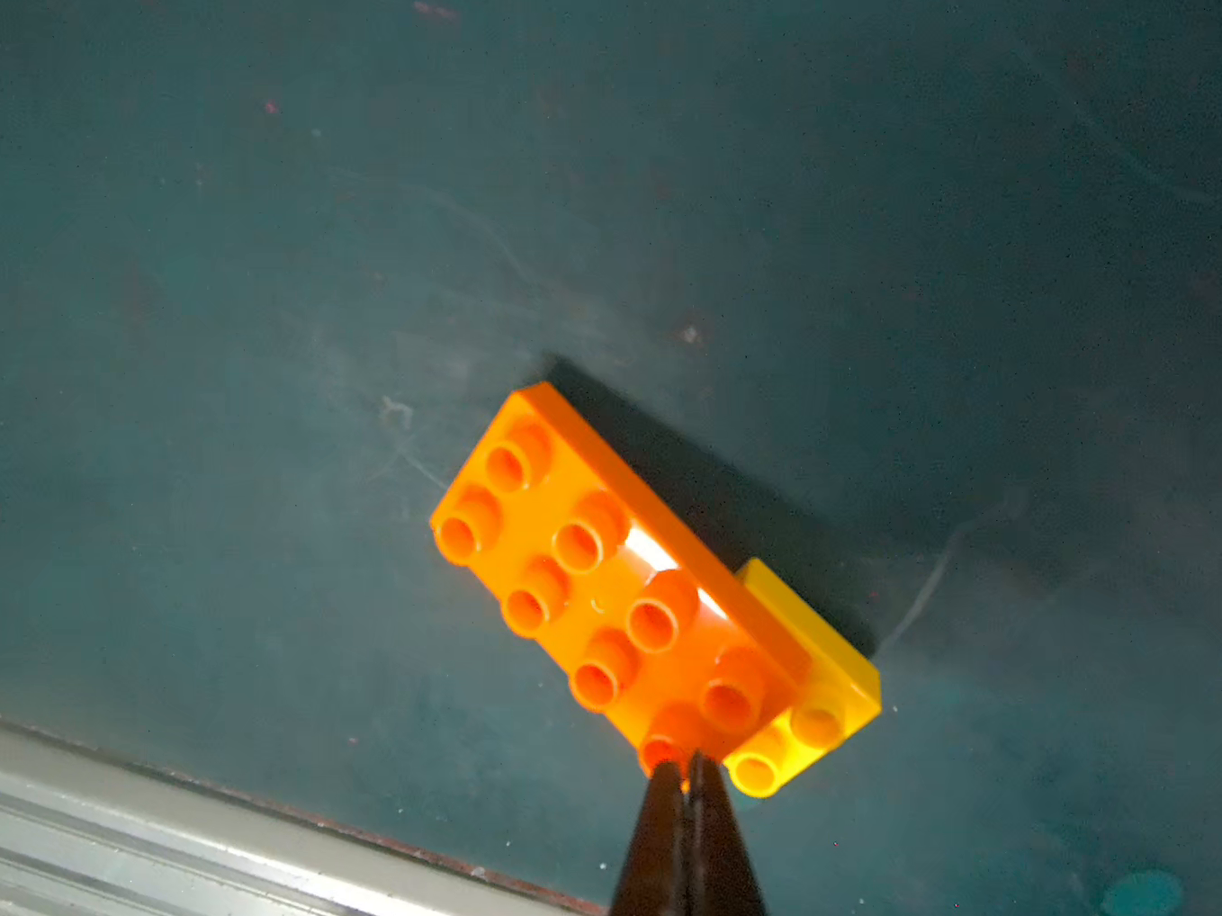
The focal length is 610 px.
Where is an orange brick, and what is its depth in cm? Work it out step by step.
Position in the image: (671, 651)
Edges: (474, 451), (752, 735)
Span in the image = √((752 - 474)² + (735 - 451)²) = 397 px
Actual span ≈ 6.0 cm
Distance = focal length · actual span / span in the image = 610 · 6.0 / 397 = 9.2 cm
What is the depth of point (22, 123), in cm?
10.6
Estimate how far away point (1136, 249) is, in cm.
8.5
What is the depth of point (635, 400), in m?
0.106
